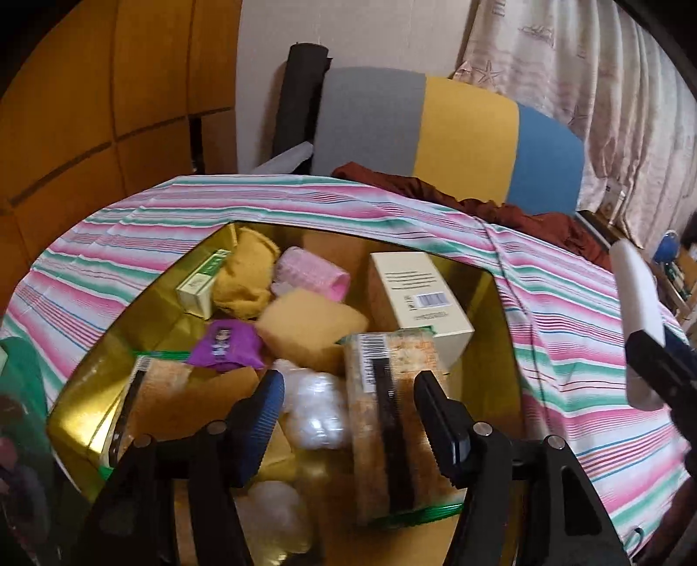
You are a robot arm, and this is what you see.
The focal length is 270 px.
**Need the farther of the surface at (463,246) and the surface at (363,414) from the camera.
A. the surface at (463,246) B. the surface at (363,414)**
A. the surface at (463,246)

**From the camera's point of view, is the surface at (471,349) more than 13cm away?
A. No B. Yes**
B. Yes

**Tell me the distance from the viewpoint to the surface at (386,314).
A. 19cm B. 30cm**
A. 19cm

